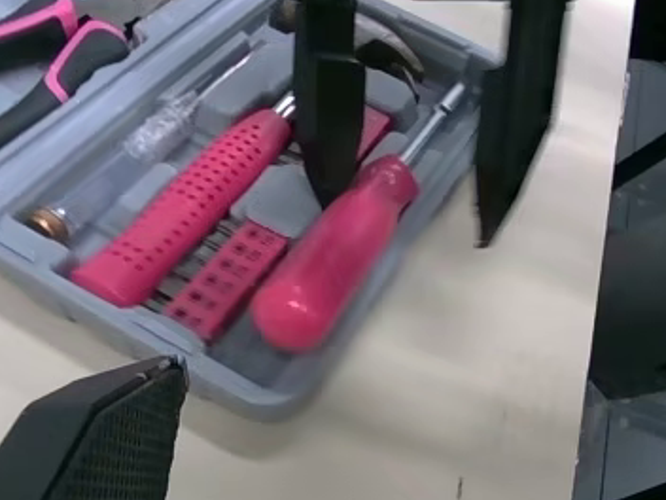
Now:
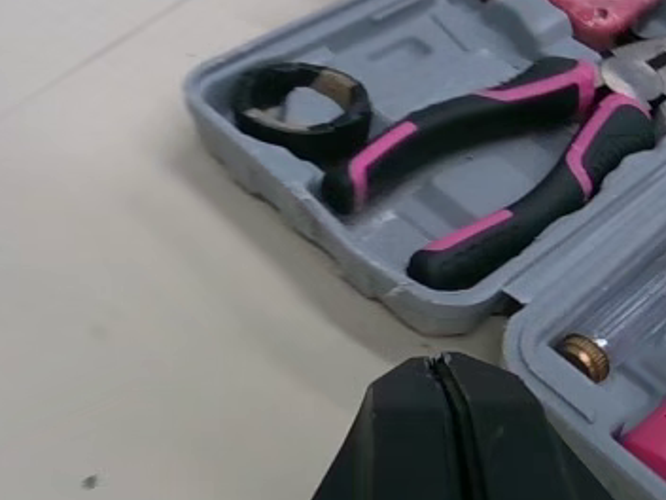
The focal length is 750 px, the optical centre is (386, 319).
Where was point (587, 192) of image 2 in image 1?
[62, 101]
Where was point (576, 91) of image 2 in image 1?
[58, 23]
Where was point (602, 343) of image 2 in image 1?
[58, 211]
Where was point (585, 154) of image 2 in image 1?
[60, 72]
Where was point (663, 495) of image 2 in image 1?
[84, 299]
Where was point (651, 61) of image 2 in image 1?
out of view
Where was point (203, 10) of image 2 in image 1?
out of view
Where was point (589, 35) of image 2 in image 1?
out of view
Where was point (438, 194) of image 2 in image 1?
out of view
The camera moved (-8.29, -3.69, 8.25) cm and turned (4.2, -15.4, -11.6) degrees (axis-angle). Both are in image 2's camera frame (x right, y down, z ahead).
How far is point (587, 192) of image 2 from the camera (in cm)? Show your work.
In image 1: (62, 101)
Lens distortion: small
Corrected for the turn = (62, 101) rotated by (-4.2, 15.4, 11.6) degrees = (323, 136)
Disparity in x = 323 - 587 = -264 px
Pixels from centre = 323 - 386 = -63 px
Depth = (focal length * move right - pixels from centre * move ahead) / disparity = (750 * (-8.29) - (-63) * 8.25) / (-264) = (-6217.5 - (-519.75)) / (-264) = -5697.75 / (-264) = 21.6 cm
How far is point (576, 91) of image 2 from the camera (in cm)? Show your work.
In image 1: (58, 23)
Lens distortion: small
Corrected for the turn = (58, 23) rotated by (-4.2, 15.4, 11.6) degrees = (335, 67)
Disparity in x = 335 - 576 = -241 px
Pixels from centre = 335 - 386 = -51 px
Depth = (focal length * move right - pixels from centre * move ahead) / disparity = (750 * (-8.29) - (-51) * 8.25) / (-241) = (-6217.5 - (-420.75)) / (-241) = -5796.75 / (-241) = 24.1 cm
